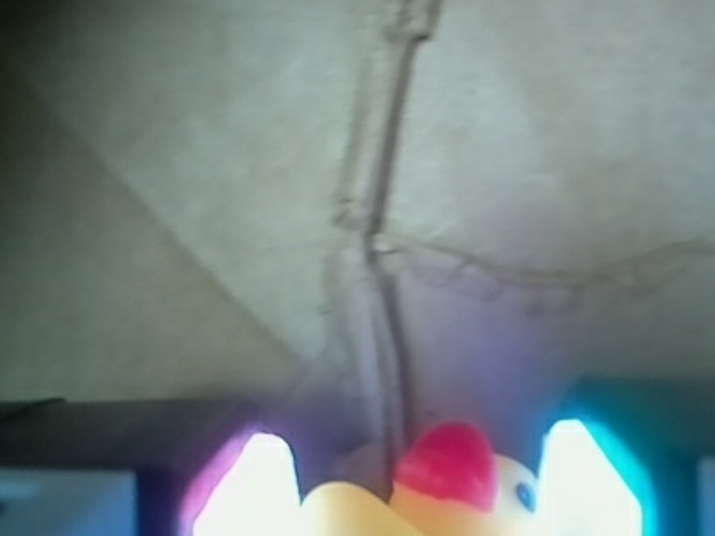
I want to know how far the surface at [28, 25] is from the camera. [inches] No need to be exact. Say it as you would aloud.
four inches
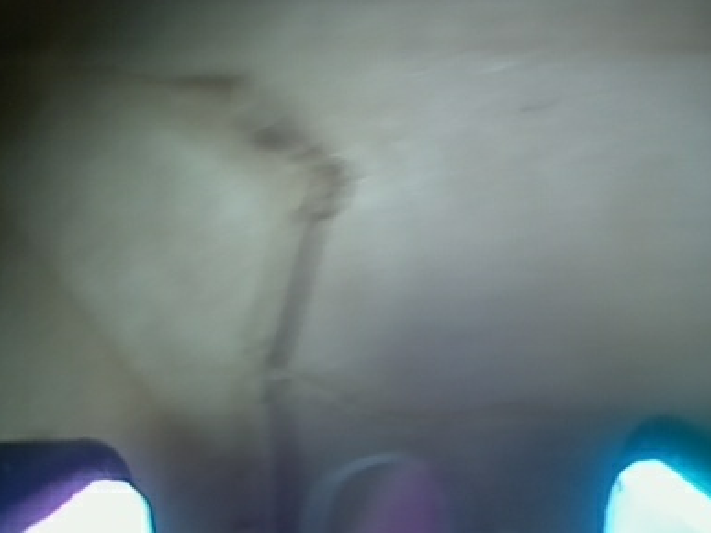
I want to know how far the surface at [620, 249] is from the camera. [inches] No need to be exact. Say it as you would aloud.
four inches
